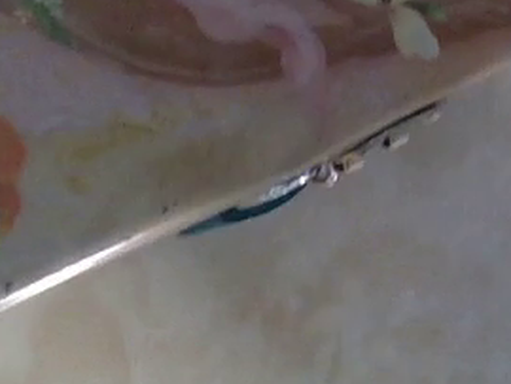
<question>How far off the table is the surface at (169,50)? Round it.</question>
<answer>approx. 8 centimeters</answer>
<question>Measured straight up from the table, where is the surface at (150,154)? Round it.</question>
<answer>approx. 8 centimeters</answer>
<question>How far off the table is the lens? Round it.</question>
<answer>approx. 16 centimeters</answer>
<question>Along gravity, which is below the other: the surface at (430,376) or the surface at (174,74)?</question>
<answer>the surface at (430,376)</answer>
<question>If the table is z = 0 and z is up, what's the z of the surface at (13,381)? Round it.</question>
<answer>approx. 0 centimeters</answer>
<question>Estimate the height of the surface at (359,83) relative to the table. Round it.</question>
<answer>approx. 8 centimeters</answer>
